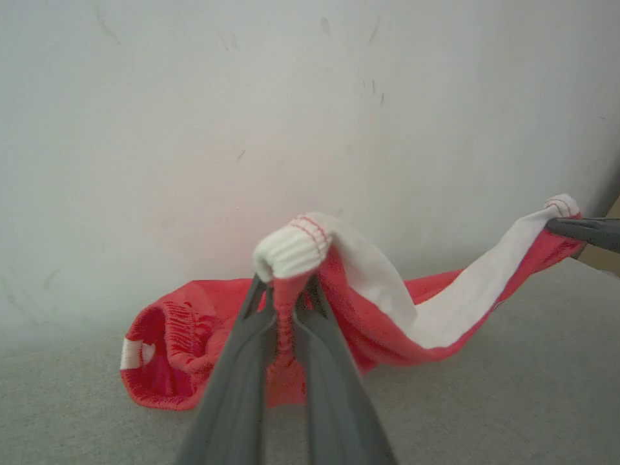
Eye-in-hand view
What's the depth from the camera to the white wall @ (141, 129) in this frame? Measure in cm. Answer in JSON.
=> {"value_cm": 28.3}
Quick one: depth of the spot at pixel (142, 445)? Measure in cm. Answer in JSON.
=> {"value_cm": 19.0}
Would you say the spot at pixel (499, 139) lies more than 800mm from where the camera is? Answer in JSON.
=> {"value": false}
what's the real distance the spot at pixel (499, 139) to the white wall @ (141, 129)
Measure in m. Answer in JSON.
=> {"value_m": 0.551}
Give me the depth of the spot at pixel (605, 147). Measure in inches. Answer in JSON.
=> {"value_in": 30.3}
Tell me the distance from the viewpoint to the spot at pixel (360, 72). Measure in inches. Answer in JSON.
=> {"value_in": 14.2}
